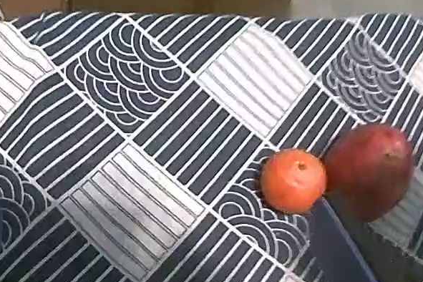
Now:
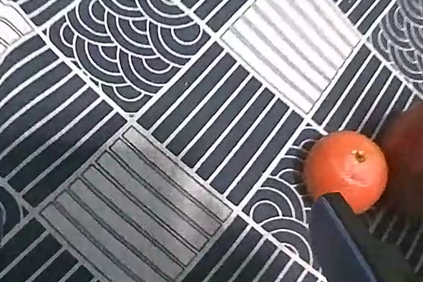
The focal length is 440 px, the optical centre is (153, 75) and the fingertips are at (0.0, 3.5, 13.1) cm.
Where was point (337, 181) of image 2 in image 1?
[285, 186]
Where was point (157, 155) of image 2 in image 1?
[147, 165]
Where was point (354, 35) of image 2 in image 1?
[306, 75]
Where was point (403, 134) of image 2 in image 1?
[344, 153]
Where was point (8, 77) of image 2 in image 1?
[35, 104]
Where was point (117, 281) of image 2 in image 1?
[116, 258]
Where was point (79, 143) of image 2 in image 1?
[88, 155]
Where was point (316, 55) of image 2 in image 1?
[274, 91]
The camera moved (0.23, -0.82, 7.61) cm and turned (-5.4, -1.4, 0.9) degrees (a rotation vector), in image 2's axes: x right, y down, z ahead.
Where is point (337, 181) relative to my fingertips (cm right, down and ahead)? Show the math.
In image 1: (285, 186)
Lens distortion: too large to triangulate
Estimated depth: about 20.1 cm
Right of the camera: about 9.2 cm
Down from the camera: about 5.3 cm
Offset = (right, down, depth) - fingertips = (9.2, 5.3, 20.1) - (0.0, 3.5, 13.1) = (9.2, 1.8, 7.0) cm
Is that point where the fingertips would close? no
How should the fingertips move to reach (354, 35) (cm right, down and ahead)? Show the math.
In image 1: (306, 75)
Lens distortion: too large to triangulate
Estimated depth: about 27.1 cm
Right of the camera: about 13.4 cm
Down from the camera: about -2.7 cm
Offset = (right, down, depth) - fingertips = (13.4, -2.7, 27.1) - (0.0, 3.5, 13.1) = (13.4, -6.2, 14.0) cm
Is that point where the fingertips would close? no
